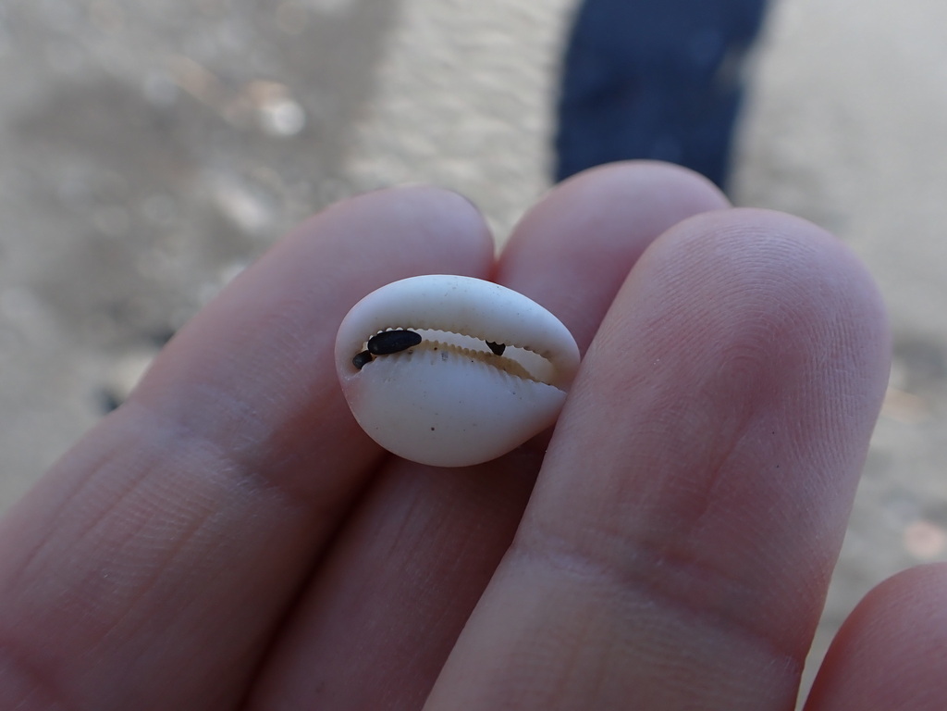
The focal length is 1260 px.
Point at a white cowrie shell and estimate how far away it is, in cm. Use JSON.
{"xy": [455, 368], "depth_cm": 9.0}
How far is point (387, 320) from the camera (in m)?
0.090
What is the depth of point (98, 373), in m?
0.131
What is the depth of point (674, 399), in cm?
8.7
